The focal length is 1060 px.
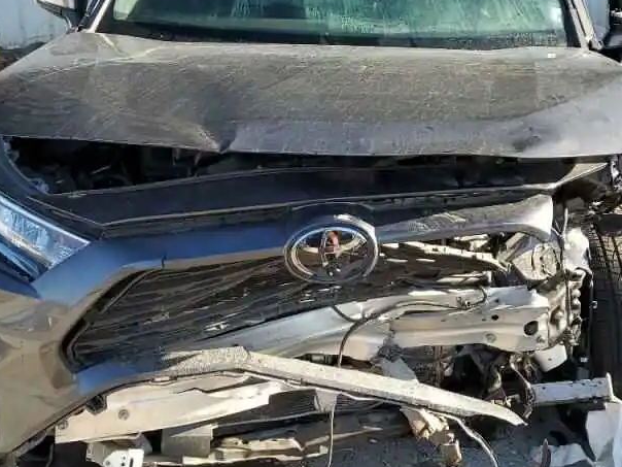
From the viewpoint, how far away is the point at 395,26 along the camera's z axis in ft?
11.6

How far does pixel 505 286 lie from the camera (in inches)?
101

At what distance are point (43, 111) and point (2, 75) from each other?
0.41 m

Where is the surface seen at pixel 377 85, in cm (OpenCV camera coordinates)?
(18, -40, 282)

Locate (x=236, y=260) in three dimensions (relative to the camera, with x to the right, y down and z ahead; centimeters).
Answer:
(-17, 6, 237)

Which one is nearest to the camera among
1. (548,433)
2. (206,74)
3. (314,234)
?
(314,234)

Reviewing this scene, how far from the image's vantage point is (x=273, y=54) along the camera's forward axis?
3.18 m

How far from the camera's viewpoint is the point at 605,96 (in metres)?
2.76

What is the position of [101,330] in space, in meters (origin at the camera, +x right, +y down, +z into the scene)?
(-0.49, 0.22, 2.47)

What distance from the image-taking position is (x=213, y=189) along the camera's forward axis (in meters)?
2.51

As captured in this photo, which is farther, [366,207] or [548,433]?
[548,433]

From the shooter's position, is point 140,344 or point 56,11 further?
point 56,11

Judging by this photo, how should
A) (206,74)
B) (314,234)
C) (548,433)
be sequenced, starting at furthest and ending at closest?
(548,433)
(206,74)
(314,234)

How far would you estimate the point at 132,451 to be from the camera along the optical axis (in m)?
2.66

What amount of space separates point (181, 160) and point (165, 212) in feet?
1.34

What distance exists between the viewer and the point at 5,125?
2.67 m

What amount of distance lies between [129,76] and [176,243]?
2.39 ft

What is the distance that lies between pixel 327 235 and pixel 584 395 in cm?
104

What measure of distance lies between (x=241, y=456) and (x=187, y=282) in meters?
0.55

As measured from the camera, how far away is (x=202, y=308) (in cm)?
247

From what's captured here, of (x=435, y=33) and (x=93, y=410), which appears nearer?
(x=93, y=410)

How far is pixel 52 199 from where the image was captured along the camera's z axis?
2545 millimetres

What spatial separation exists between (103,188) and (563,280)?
1184 mm
